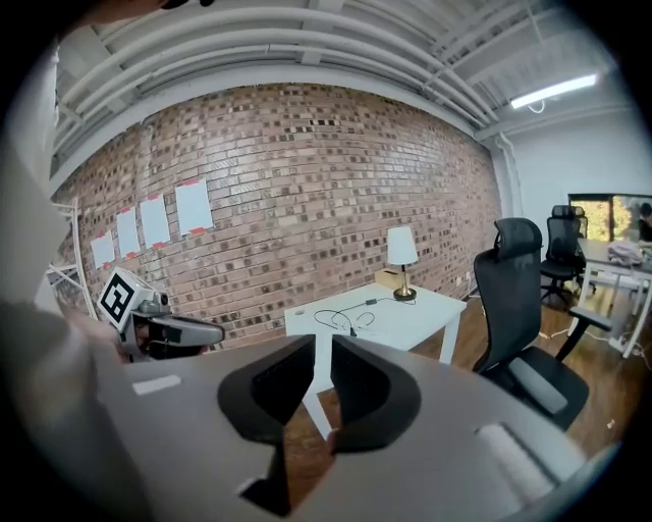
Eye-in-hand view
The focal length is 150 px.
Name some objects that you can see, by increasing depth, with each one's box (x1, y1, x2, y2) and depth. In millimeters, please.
1. white table lamp: [387, 226, 418, 301]; 702 mm
2. white paper sheet: [175, 178, 213, 236]; 706 mm
3. wooden box: [374, 268, 410, 290]; 925 mm

